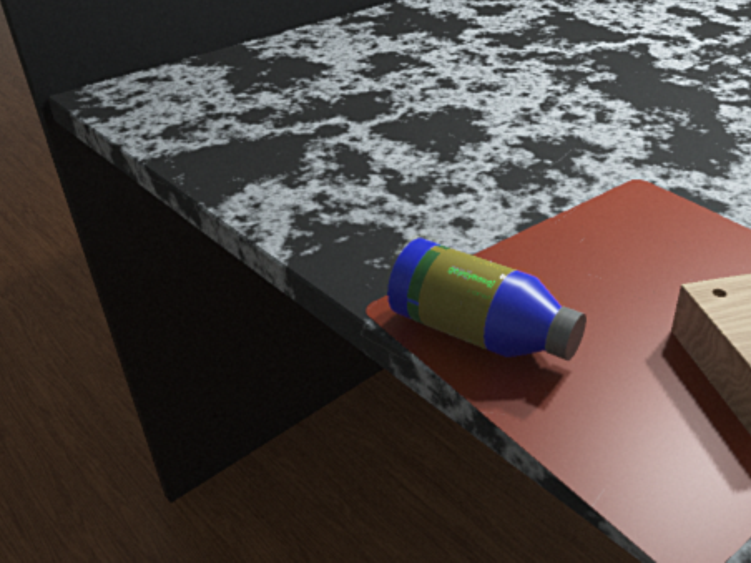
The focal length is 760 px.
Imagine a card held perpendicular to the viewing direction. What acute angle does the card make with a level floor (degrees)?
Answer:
54
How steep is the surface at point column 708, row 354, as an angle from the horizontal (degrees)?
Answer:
90
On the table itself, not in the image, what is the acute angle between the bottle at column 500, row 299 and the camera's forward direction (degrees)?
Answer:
52
